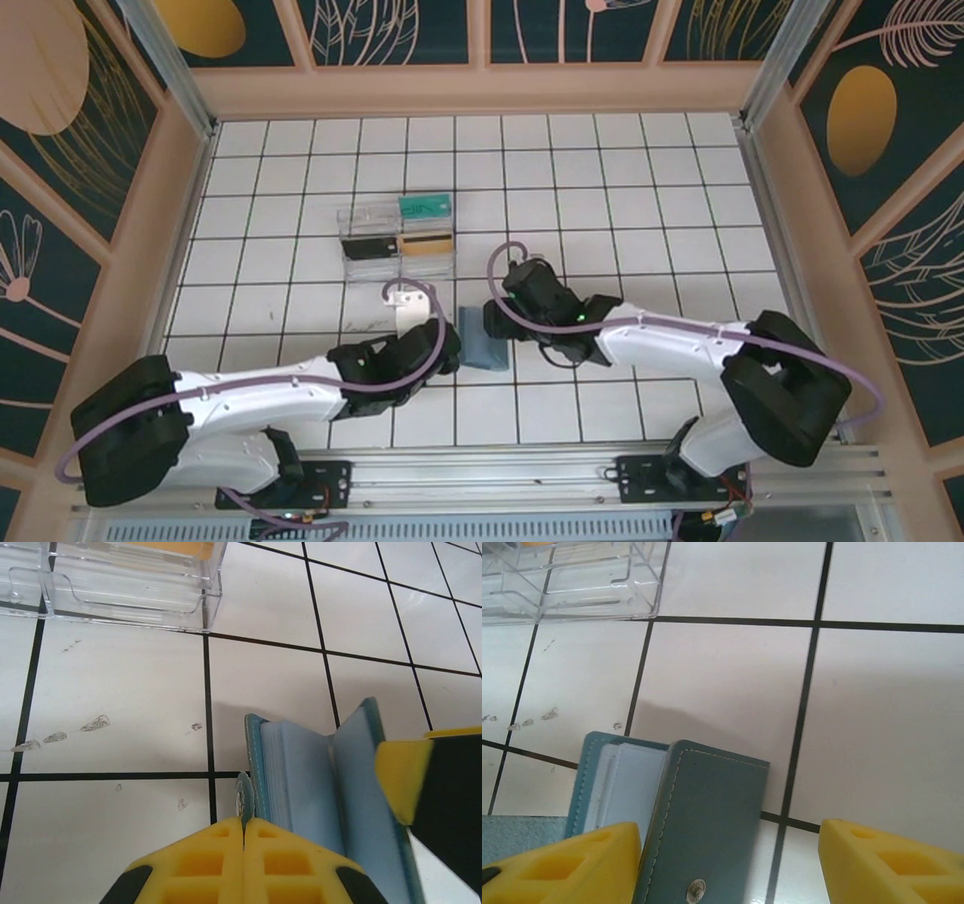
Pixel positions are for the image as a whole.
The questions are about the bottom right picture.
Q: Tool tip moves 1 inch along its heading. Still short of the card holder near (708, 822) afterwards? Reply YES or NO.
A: NO
